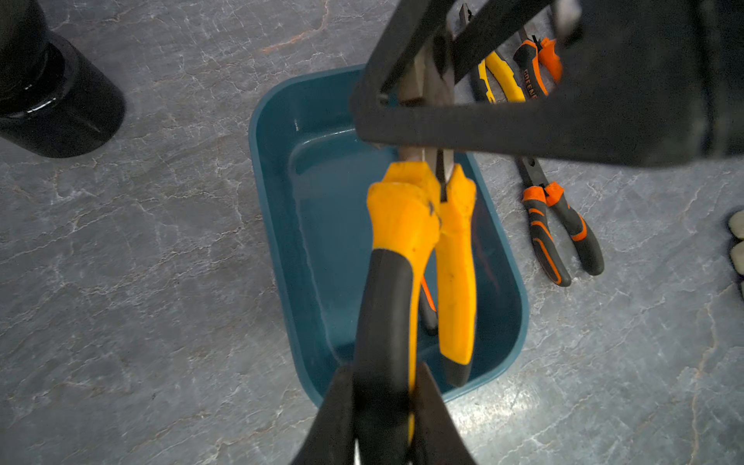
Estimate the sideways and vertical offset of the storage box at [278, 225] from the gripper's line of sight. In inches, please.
Left by 2.8 in, then up by 0.2 in.
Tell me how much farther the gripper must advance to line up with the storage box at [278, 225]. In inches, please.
4.3 in.
